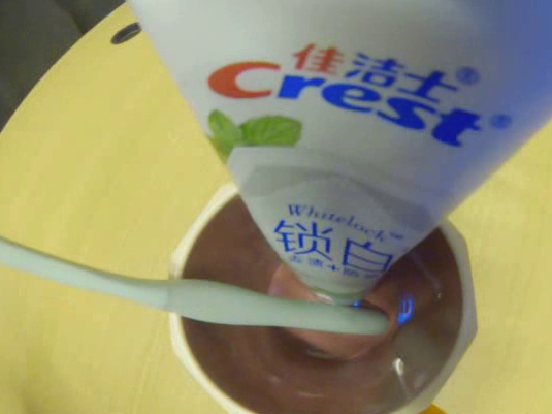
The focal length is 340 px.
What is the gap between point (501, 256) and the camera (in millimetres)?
189

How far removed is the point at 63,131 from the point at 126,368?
298 mm

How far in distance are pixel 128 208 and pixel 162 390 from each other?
162 mm

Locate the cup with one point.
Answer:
(314, 385)

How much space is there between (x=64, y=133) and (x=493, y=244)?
436mm

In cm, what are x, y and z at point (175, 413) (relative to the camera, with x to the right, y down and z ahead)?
(-8.0, 15.9, 19.2)

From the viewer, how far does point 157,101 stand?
12.12 inches

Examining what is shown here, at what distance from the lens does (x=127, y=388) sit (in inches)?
8.12

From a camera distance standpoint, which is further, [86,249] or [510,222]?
[86,249]

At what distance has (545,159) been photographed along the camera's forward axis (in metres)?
0.21

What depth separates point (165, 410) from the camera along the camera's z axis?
19.4 centimetres

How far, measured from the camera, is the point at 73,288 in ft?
0.82

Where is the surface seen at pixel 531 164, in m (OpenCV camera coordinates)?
(0.192, -0.046, 0.207)

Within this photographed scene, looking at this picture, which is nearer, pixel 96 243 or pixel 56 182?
pixel 96 243

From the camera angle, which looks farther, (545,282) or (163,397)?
(163,397)

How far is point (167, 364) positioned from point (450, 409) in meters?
0.20

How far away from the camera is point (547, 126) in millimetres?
215

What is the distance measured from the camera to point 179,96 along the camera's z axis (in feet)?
1.00
